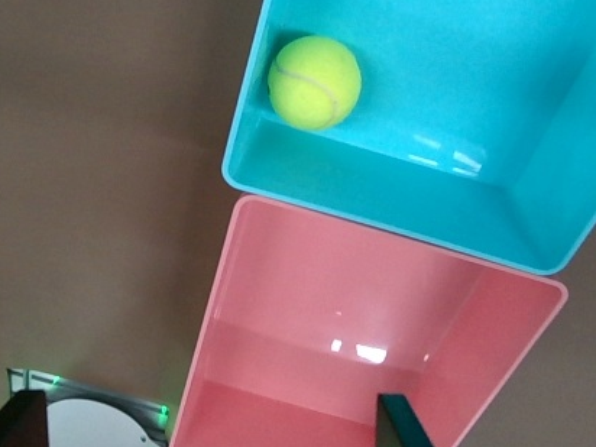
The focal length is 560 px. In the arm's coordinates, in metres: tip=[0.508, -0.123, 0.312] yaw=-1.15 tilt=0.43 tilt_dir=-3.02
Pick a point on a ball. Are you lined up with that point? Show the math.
Ball: pixel (316, 80)
Where the gripper would land: (283, 102)
Gap right in the image ≈ 0.022 m
Gap up in the image ≈ 0.018 m
Image right, in the arm's axes = (cos(yaw), sin(yaw)) = (cos(-1.15), sin(-1.15)) = (0.408, -0.913)
Image up, in the arm's axes = (-sin(yaw), cos(yaw)) = (0.913, 0.408)
Move = gap right × image right + gap up × image up = 0.022 × (0.408, -0.913) + 0.018 × (0.913, 0.408) = (0.025, -0.013) m
Target = tip + move = (0.508, -0.123) + (0.025, -0.013) = (0.533, -0.136) m
Distance to move = √(0.025² + (-0.013)²) = 0.028 m
Lined up (within 0.02 m)? 0.028 ≥ 0.02, so no
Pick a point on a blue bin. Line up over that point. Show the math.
Blue bin: pixel (518, 0)
Where the gripper would land: (283, 102)
Gap right in the image ≈ 0.159 m
Gap up in the image ≈ 0.060 m
Image right, in the arm's axes = (cos(yaw), sin(yaw)) = (cos(-1.15), sin(-1.15)) = (0.408, -0.913)
Image up, in the arm's axes = (-sin(yaw), cos(yaw)) = (0.913, 0.408)
Move = gap right × image right + gap up × image up = 0.159 × (0.408, -0.913) + 0.060 × (0.913, 0.408) = (0.120, -0.121) m
Target = tip + move = (0.508, -0.123) + (0.120, -0.121) = (0.628, -0.244) m
Distance to move = √(0.120² + (-0.121)²) = 0.170 m
Lined up already (within 0.02 m)? 0.170 ≥ 0.02, so no
